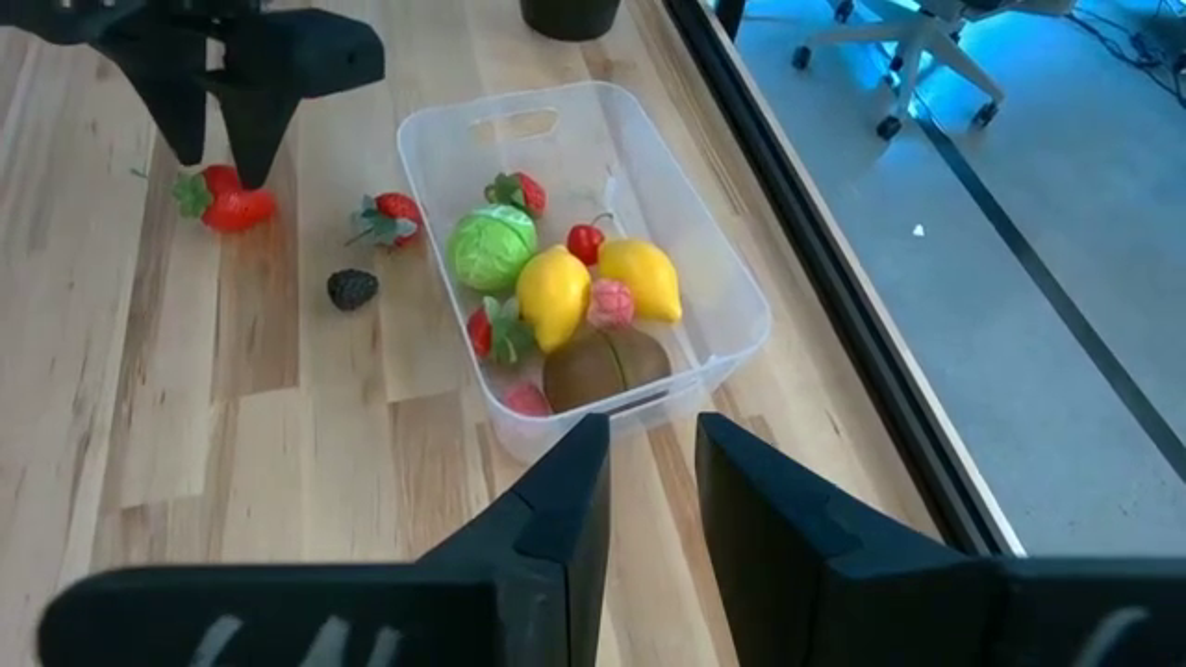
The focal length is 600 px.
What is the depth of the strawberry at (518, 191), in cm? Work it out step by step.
Actual size ≈ 3.4 cm
Edges: (493, 183), (545, 201)
Apparent size = √((545 − 493)² + (201 − 183)²) = 55 px
Depth = focal length × actual size ÷ apparent size = 600 × 3.4 ÷ 55 = 37.1 cm
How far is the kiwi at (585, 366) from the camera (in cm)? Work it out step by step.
Actual size ≈ 6.4 cm
Edges: (543, 381), (659, 342)
Apparent size = √((659 − 543)² + (381 − 342)²) = 122 px
Depth = focal length × actual size ÷ apparent size = 600 × 6.4 ÷ 122 = 31.5 cm
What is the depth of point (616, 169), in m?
0.422
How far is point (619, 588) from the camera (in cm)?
28.8
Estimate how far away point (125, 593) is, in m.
0.035
